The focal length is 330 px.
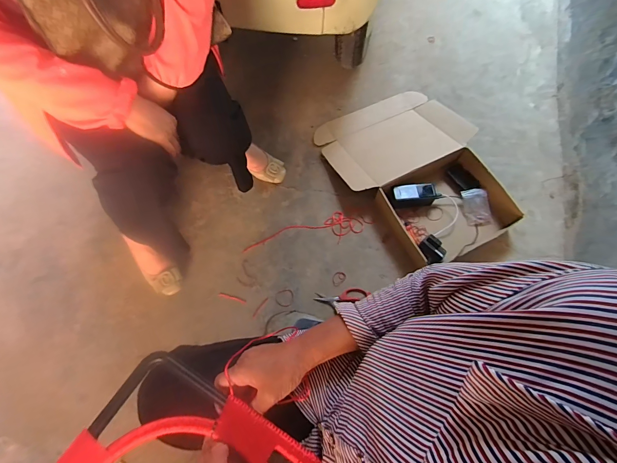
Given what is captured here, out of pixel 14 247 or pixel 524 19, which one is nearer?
pixel 14 247

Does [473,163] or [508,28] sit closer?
[473,163]

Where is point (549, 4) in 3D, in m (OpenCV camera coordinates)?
(0.938, -0.886, 1.284)

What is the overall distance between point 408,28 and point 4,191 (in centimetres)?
151.7

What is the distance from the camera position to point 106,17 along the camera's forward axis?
499mm

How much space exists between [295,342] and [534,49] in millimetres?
1375

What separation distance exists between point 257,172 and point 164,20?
19.68 inches

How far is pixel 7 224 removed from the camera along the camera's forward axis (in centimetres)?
100.5

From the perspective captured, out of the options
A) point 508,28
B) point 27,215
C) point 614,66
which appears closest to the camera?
point 614,66

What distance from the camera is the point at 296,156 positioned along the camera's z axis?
1063 millimetres

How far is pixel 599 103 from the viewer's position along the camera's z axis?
35.13 inches

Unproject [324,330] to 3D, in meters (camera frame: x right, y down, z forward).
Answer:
(0.022, 0.135, 0.450)

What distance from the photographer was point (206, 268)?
3.036 ft

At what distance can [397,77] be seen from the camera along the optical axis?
119.2 cm

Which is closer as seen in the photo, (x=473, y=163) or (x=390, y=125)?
(x=473, y=163)

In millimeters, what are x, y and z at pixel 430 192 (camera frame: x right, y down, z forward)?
(358, -114, 967)

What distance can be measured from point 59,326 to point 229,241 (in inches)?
20.13

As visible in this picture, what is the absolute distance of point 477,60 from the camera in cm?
121.4

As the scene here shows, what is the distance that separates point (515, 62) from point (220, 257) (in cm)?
123.0

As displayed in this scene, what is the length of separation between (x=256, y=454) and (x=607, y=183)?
3.149 ft

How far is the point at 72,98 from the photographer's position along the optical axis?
1.714 ft

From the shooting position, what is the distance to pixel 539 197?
0.98 meters

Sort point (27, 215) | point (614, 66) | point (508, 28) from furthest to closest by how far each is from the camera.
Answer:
point (508, 28) → point (27, 215) → point (614, 66)
